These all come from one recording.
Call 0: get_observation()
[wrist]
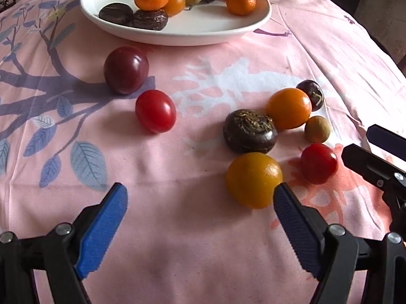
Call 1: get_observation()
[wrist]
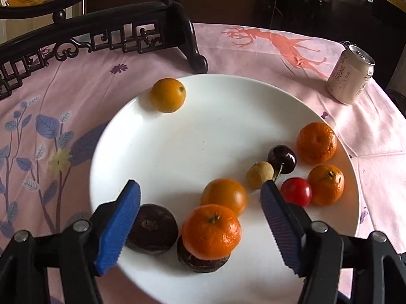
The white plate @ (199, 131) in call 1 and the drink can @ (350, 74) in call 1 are 25.8 cm apart.
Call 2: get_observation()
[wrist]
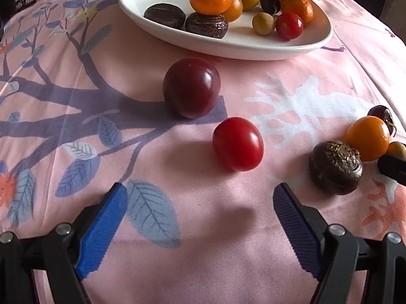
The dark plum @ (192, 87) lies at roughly 13.5 cm from the camera.
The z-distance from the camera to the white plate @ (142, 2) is 23.2 cm.
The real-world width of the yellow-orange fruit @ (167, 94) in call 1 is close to 3.9 cm.
